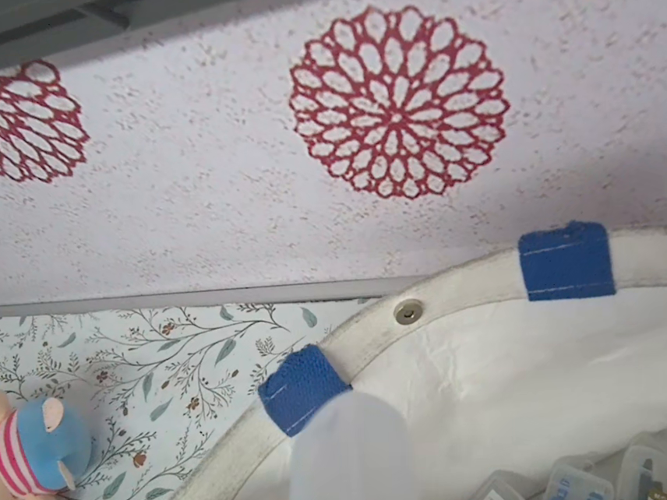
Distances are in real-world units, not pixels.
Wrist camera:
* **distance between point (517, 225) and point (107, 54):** 37.0 centimeters
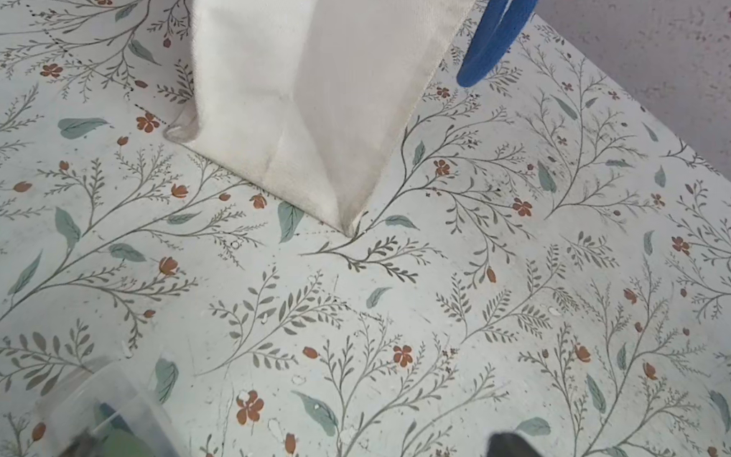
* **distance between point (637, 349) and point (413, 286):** 18.0 centimeters
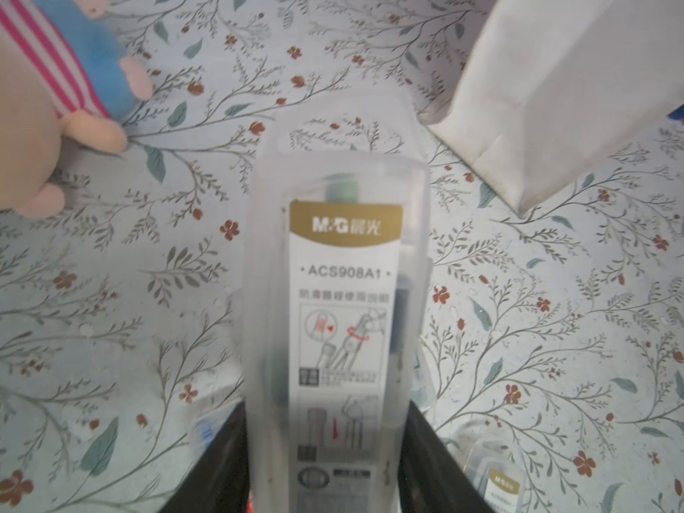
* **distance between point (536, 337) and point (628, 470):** 11.3 centimeters
